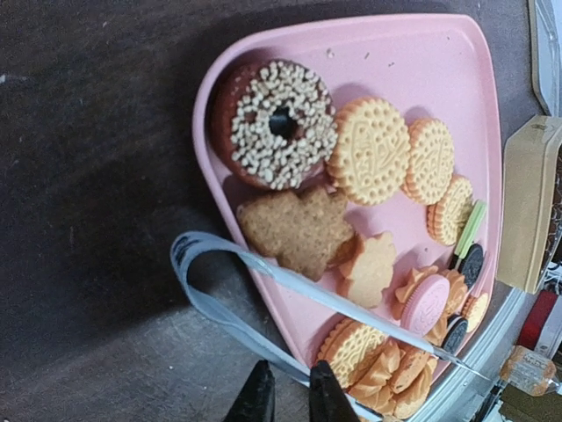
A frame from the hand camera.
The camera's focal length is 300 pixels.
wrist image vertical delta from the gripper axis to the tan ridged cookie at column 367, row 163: 59 mm up
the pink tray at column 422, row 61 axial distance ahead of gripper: 102 mm
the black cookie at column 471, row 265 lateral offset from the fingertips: 145 mm right
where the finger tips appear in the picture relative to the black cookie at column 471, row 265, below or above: below
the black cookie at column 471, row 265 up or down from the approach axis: down
